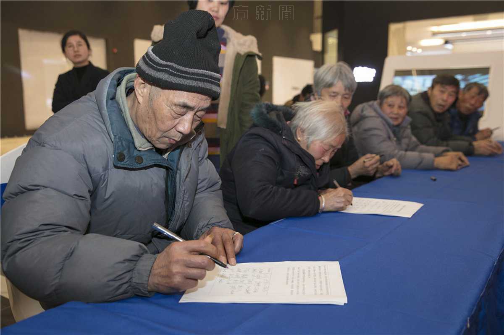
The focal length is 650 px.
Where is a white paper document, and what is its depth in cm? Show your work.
Position in the image: (271, 284)
Edge pixels: (185, 292), (342, 281)
Size in pixels = sqrt((342 - 185)^2 + (292 - 281)^2) = 157 px
Physical size: about 30.4 cm
Distance = focal length * physical size / size in pixels = 650 * 30.4 / 157 = 125.9 cm
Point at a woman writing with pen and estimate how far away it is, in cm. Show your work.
Position in the image: (284, 165)
Edge pixels: (232, 224), (337, 105)
Size in pixels = sqrt((337 - 232)^2 + (224 - 105)^2) = 159 px
Physical size: about 47.1 cm
Distance = focal length * physical size / size in pixels = 650 * 47.1 / 159 = 192.5 cm
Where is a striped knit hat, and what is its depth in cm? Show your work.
Position in the image: (185, 56)
Edge pixels: (164, 87), (211, 16)
Size in pixels = sqrt((211 - 164)^2 + (87 - 16)^2) = 85 px
Physical size: about 18.0 cm
Distance = focal length * physical size / size in pixels = 650 * 18.0 / 85 = 137.6 cm
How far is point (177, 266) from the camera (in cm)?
116.9
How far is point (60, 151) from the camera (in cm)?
128.9
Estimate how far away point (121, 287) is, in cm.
117.4
